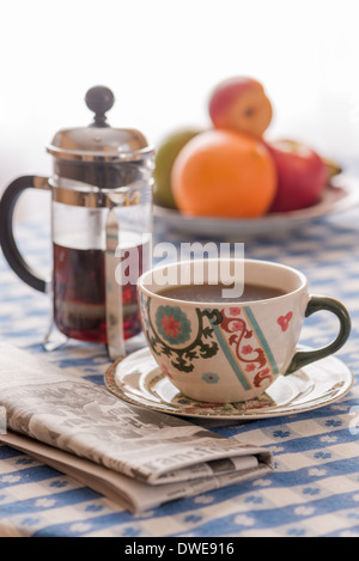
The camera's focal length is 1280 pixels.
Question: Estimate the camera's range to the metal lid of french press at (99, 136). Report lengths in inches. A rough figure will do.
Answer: 34

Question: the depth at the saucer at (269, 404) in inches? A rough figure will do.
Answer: 31

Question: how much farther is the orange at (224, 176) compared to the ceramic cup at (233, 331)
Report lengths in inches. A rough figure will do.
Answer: 13

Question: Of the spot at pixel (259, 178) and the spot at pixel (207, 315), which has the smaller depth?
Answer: spot at pixel (207, 315)

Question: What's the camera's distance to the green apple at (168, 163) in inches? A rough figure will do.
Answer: 46

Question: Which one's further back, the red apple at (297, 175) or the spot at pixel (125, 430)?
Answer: red apple at (297, 175)

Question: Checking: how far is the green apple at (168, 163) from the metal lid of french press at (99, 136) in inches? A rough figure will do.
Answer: 13

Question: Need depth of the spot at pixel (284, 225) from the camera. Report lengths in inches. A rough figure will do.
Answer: 44

